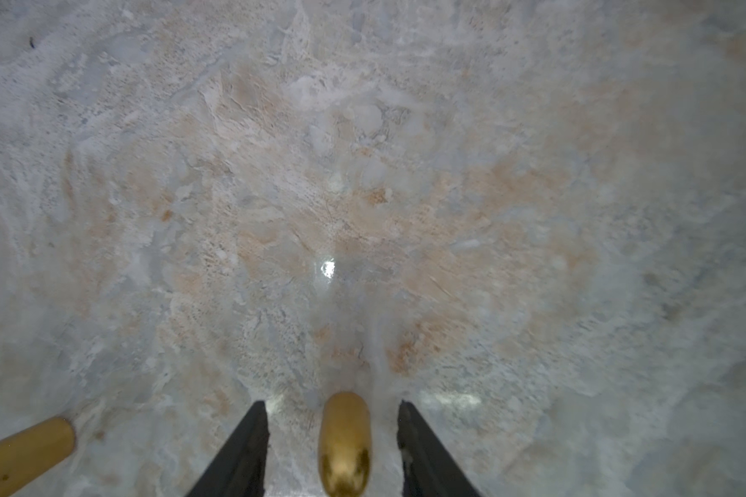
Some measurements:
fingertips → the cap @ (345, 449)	11mm
